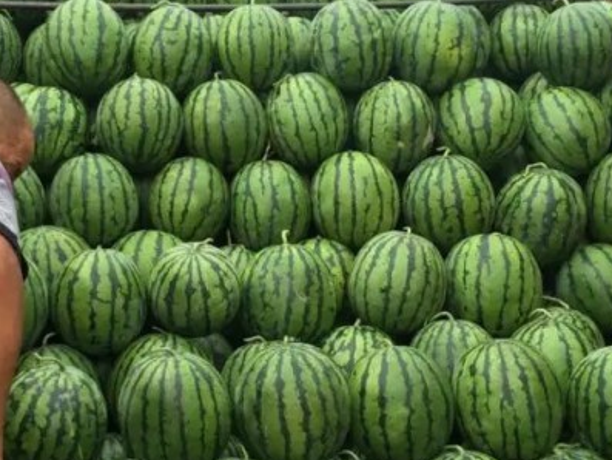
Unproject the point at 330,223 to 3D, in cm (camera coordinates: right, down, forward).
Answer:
(9, -3, 437)

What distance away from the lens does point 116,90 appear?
174 inches

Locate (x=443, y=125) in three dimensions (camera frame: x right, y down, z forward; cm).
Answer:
(55, -42, 467)

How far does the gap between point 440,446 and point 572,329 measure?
676mm

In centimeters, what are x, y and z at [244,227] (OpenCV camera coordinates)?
(-24, -1, 435)

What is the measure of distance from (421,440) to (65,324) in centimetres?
124

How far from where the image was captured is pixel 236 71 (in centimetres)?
468

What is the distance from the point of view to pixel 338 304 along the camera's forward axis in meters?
4.13

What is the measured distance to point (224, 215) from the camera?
4.41m

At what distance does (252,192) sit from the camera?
4.35m

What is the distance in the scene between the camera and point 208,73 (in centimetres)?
469

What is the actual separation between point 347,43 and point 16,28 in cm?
140

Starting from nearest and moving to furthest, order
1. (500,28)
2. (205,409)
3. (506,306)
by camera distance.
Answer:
(205,409)
(506,306)
(500,28)

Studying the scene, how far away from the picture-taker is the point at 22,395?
3.35m

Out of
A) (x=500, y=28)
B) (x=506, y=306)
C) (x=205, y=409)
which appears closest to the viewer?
(x=205, y=409)

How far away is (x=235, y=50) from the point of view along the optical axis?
466cm

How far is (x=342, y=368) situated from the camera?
3784 mm

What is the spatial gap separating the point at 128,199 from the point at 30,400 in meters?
1.14

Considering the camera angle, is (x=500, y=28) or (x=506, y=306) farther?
(x=500, y=28)

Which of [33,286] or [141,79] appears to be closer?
[33,286]

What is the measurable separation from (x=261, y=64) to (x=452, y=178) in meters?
0.93

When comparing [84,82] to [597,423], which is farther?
[84,82]

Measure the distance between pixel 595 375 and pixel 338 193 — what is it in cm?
122
